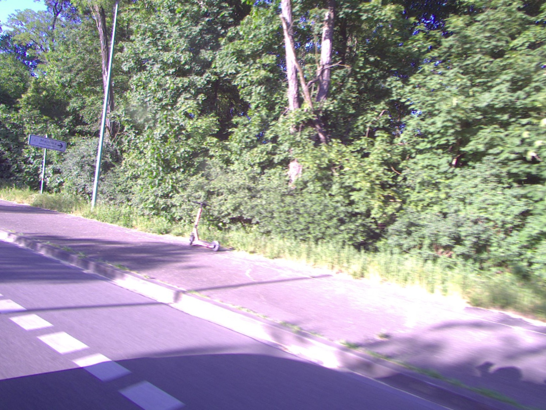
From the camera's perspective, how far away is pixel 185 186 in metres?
11.5

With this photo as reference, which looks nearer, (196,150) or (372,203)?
(372,203)

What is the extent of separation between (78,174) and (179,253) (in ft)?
35.5

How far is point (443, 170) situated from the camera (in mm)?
10190

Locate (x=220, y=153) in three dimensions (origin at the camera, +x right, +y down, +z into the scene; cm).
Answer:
(-186, -177, 1218)

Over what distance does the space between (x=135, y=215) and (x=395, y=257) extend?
9.83m

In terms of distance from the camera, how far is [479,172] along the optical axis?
8.45m

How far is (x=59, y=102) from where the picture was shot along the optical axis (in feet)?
75.0

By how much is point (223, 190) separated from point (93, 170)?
8203 mm

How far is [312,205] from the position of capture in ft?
32.4

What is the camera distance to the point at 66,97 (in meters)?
23.2

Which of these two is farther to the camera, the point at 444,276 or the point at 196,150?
the point at 196,150

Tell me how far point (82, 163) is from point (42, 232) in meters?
7.29

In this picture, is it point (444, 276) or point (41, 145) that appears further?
point (41, 145)

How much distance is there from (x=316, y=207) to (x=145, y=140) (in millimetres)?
9417

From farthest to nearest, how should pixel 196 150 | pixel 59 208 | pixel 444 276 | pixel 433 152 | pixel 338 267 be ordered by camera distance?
pixel 59 208
pixel 196 150
pixel 433 152
pixel 338 267
pixel 444 276

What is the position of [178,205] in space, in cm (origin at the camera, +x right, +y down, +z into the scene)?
(-325, 1, 1179)

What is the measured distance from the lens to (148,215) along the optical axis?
12.6m

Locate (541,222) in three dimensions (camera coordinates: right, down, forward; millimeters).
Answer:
(5339, 342, 6445)

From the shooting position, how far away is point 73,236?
9.25m

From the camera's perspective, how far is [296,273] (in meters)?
7.25

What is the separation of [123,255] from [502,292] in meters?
7.54

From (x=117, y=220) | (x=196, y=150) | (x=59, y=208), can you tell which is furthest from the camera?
(x=59, y=208)
